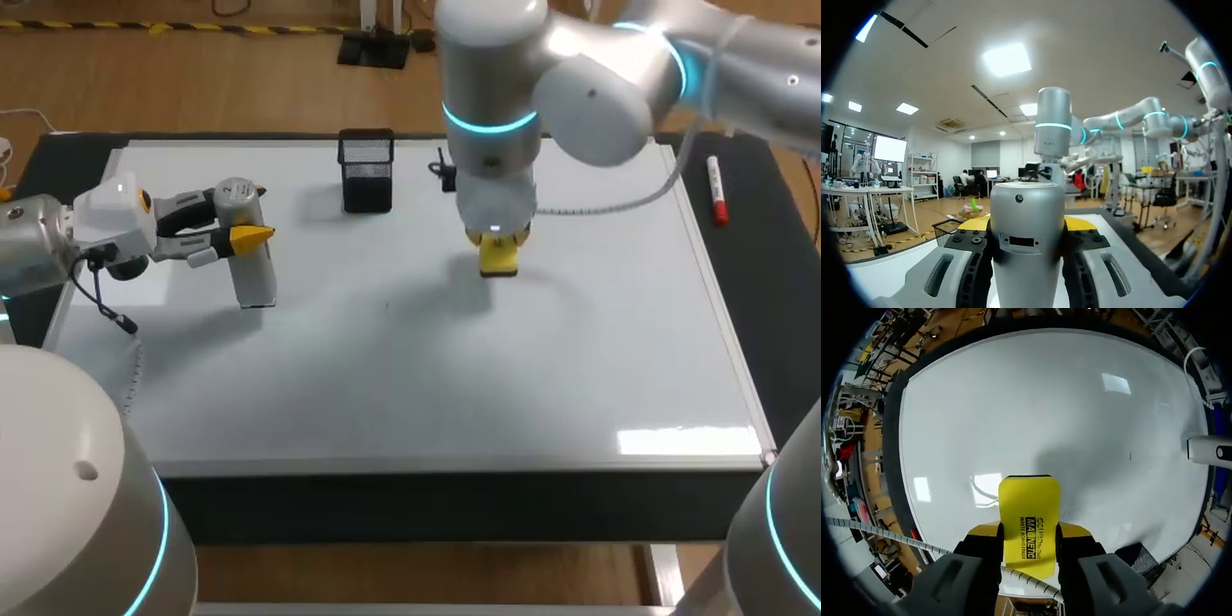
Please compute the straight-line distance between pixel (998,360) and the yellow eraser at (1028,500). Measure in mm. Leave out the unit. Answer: 209
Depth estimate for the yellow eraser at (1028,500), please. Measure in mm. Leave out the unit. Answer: 96
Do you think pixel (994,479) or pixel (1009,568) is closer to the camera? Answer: pixel (1009,568)
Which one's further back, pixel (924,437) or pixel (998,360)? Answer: pixel (924,437)
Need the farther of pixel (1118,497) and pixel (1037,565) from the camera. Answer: pixel (1118,497)
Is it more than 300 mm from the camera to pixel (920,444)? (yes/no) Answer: no
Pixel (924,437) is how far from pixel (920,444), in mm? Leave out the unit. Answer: 17
